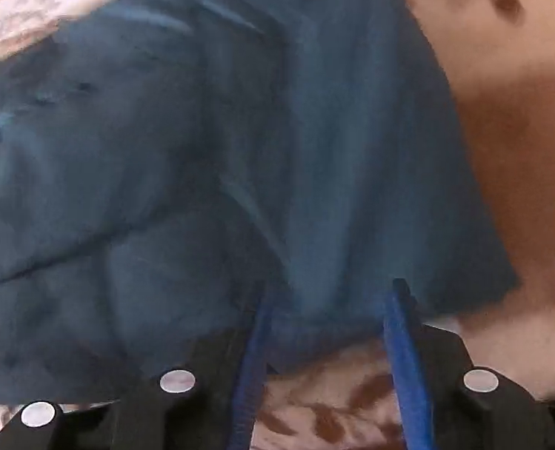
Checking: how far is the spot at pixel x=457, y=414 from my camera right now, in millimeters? It's about 70 millimeters away.
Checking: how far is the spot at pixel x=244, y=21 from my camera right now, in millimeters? It's about 265 millimeters away.
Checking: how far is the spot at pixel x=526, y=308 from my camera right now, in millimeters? It's about 181 millimeters away.
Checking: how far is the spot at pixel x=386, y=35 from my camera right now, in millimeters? It's about 226 millimeters away.
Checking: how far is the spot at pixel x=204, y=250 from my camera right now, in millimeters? It's about 217 millimeters away.
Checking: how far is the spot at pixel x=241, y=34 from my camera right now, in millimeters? It's about 261 millimeters away.
